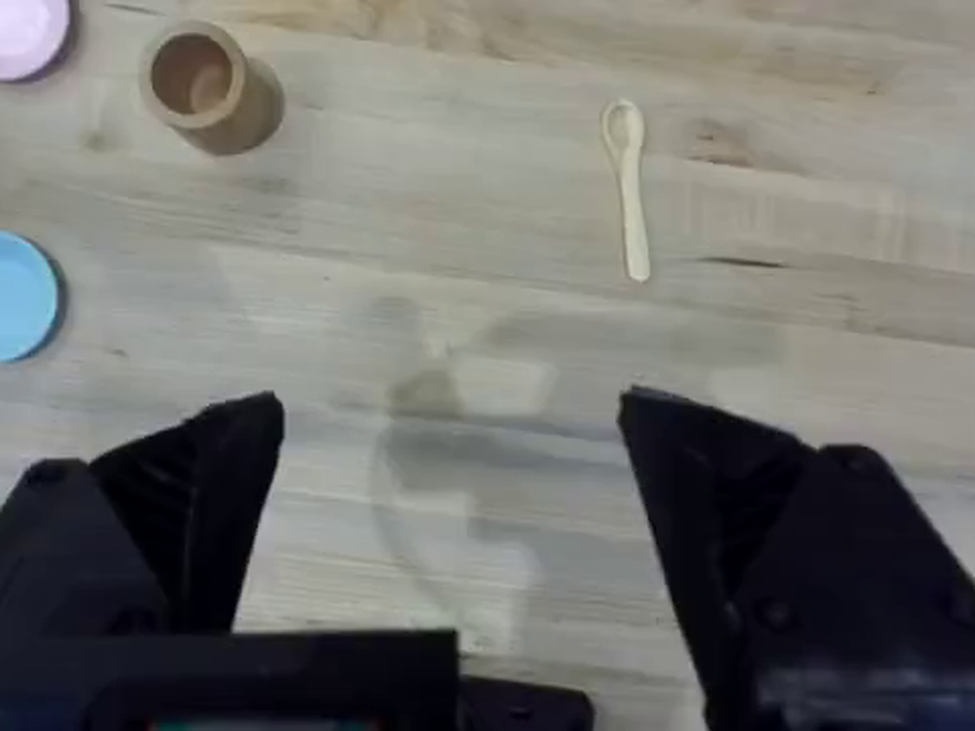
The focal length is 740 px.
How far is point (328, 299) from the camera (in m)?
0.458
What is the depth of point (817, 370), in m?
0.463
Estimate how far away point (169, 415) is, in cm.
45.8
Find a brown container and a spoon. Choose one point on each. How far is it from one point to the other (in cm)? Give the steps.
Brown container: at (214, 92), depth: about 43.8 cm
Spoon: at (624, 120), depth: about 45.9 cm
Gap in the image plane: about 24.7 cm
Depth gap = 45.9 - 43.8 = 2.1 cm
Distance = sqrt(gap in the image plane^2 + depth gap^2) = sqrt(24.7^2 + 2.1^2) = 24.8 cm
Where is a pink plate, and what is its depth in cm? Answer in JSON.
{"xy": [1, 33], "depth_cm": 44.9}
